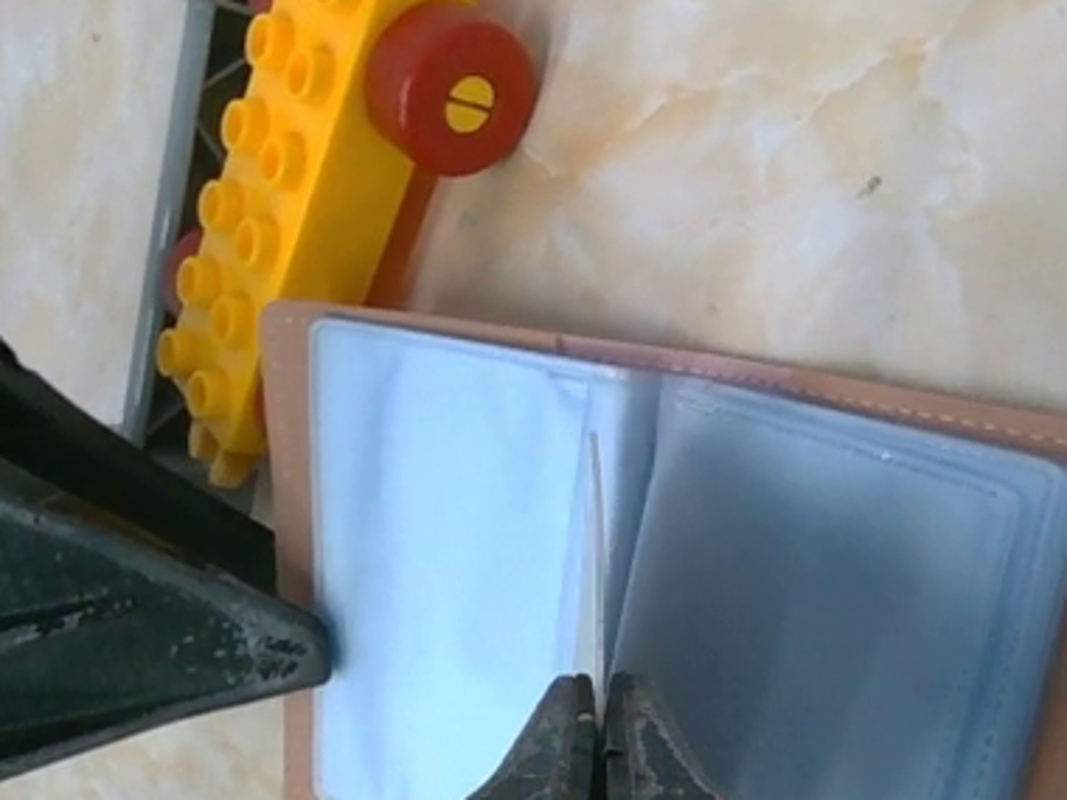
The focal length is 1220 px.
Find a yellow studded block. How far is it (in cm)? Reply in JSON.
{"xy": [301, 200], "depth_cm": 21.4}
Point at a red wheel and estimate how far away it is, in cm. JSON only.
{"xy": [450, 77], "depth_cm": 20.0}
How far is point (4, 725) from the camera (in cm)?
21.1
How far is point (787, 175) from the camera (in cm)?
17.6
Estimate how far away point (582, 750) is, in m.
0.116
